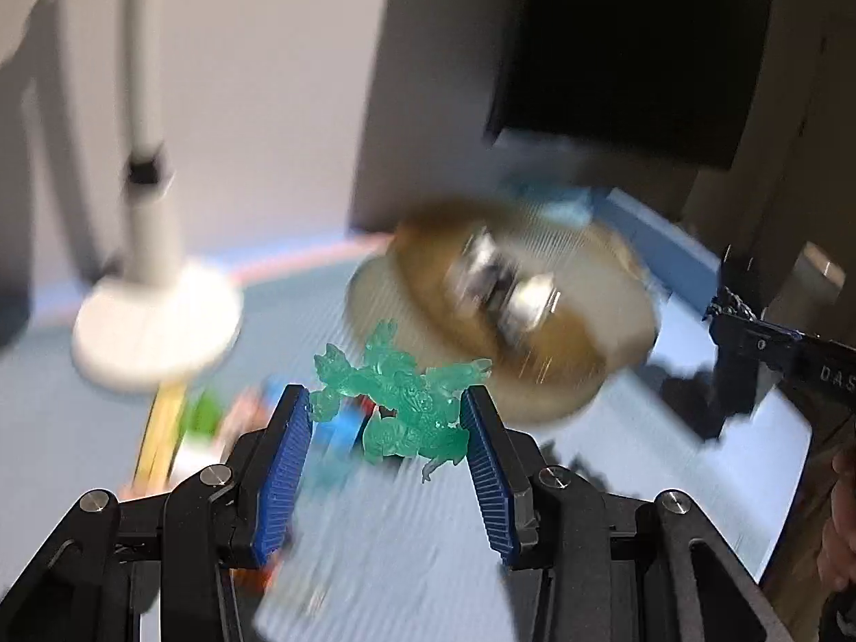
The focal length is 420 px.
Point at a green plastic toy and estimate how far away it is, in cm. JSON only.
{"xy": [423, 403], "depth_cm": 12.2}
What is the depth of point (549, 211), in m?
0.589
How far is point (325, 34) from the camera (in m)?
0.354
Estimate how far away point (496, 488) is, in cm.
7.7
